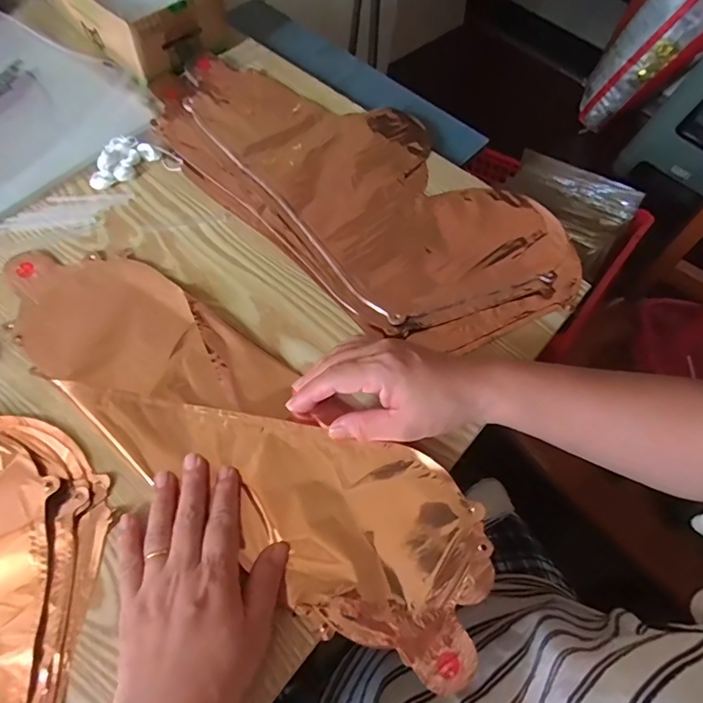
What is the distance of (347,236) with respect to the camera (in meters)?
0.461

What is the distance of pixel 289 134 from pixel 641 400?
42.0cm

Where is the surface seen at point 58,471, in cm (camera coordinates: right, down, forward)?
(-21.2, 8.7, 34.7)

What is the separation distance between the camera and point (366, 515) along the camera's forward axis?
1.119ft

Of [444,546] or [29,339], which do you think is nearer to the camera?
[444,546]

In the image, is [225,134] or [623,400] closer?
[623,400]

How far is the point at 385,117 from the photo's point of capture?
54.2cm

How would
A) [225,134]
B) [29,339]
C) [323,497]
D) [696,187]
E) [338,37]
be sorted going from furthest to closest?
[696,187] > [338,37] > [225,134] > [29,339] > [323,497]

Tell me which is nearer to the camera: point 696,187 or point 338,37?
point 338,37

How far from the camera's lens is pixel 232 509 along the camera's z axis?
0.325 m

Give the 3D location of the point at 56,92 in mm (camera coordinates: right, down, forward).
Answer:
(-327, -288, 533)

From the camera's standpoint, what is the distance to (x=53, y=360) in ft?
1.263

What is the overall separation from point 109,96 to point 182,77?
0.272 feet

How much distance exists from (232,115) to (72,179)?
0.584 ft

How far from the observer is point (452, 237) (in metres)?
0.470

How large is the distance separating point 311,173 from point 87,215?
0.726ft

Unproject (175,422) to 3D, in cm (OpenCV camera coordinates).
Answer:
(-13.5, 5.5, 36.8)

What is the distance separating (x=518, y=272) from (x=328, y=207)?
195 mm

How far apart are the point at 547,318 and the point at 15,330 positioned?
0.460 m

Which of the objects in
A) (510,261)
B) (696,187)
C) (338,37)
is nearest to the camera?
(510,261)

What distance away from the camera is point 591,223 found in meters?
0.785

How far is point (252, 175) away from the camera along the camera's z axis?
496 mm

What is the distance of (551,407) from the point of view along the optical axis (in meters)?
0.334
